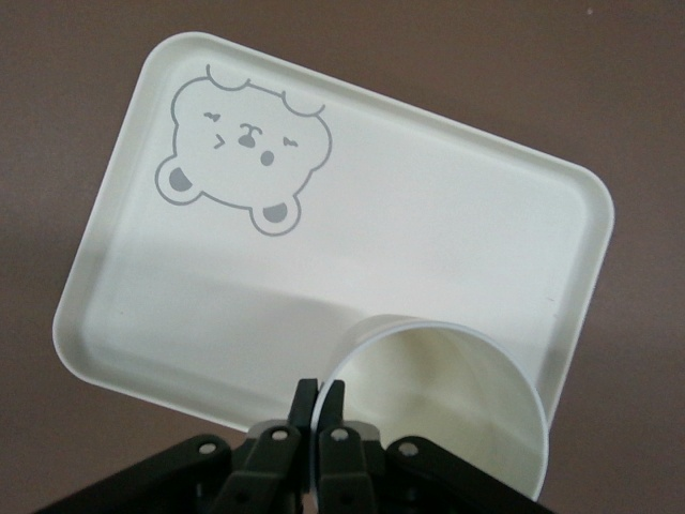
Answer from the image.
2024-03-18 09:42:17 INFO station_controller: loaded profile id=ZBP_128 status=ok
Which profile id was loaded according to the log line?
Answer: The loaded profile id was ZBP_128.
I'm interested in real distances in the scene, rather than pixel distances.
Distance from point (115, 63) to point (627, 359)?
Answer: 382 mm.
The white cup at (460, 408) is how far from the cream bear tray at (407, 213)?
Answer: 122 mm.
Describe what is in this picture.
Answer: A black gripper holds a white cup by its rim over a cream tray with a gray bear face drawn on it, on a brown surface.
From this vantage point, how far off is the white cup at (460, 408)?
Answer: 197 mm.
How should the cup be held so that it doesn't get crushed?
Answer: Grip its rim gently.
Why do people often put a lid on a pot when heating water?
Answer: A lid keeps the heat in, so the water boils faster.
